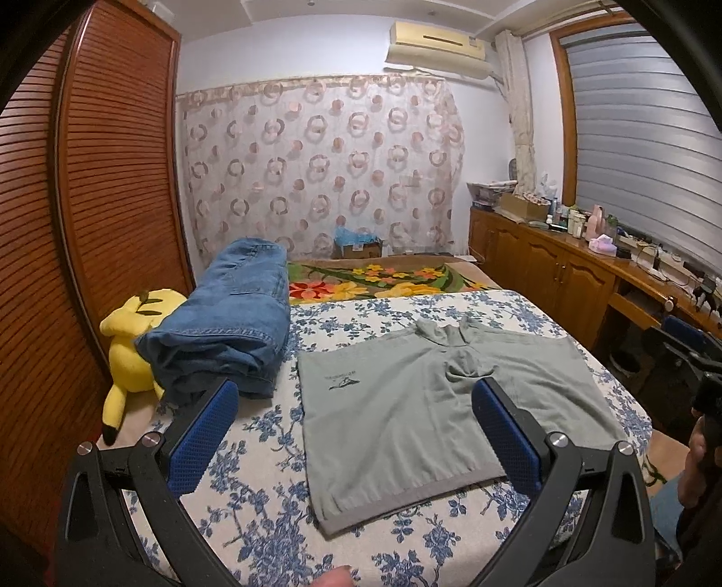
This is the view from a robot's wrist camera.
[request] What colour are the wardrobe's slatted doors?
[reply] Reddish brown
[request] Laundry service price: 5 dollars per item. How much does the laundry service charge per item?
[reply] 5 dollars
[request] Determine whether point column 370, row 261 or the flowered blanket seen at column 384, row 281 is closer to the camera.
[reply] the flowered blanket seen at column 384, row 281
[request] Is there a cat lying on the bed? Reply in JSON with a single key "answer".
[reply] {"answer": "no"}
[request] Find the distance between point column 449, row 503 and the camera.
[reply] approx. 20 cm
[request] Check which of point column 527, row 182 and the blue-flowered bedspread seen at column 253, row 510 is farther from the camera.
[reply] point column 527, row 182
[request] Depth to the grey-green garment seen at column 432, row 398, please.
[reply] approx. 32 cm
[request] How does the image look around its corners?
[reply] The corners are dark, with black curved edges like those from a wide-angle lens.
